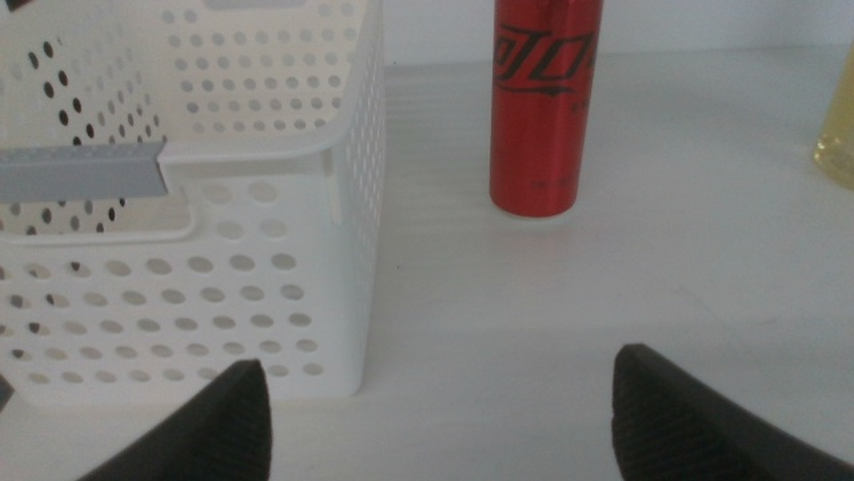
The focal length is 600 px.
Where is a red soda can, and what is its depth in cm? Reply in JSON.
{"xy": [545, 107], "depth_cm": 32.2}
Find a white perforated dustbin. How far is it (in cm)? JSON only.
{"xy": [267, 267], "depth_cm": 22.0}
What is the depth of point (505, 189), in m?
0.369
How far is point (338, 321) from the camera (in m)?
0.239
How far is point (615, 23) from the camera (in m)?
0.580
